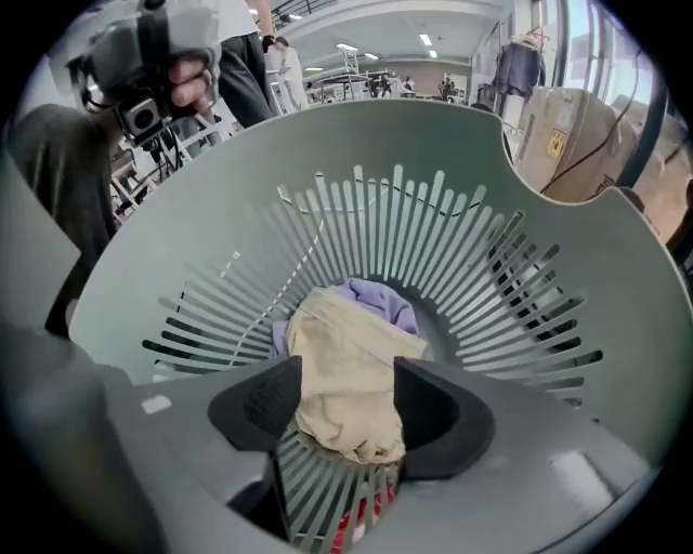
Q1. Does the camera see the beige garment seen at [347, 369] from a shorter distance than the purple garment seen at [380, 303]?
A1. yes

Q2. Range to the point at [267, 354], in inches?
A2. 10.1 in

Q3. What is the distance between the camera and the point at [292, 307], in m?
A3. 0.281 m

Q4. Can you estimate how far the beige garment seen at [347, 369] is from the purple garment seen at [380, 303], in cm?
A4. 10.1 cm

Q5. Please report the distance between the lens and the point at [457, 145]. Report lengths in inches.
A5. 3.9 in

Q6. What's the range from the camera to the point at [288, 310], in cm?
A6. 27.8 cm

